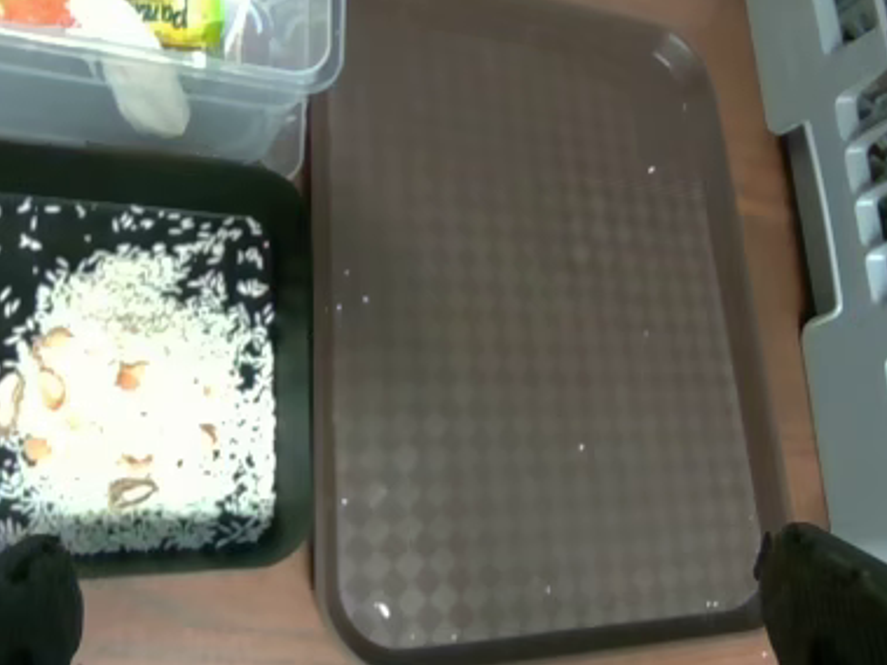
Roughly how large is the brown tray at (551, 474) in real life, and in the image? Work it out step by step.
Actual size: about 40.5 cm
Edges: (543, 1), (551, 654)
Apparent size = sqrt((551 - 543)^2 + (654 - 1)^2) = 653 px
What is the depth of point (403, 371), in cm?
40.9
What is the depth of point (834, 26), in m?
0.541
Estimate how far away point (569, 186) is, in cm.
48.8
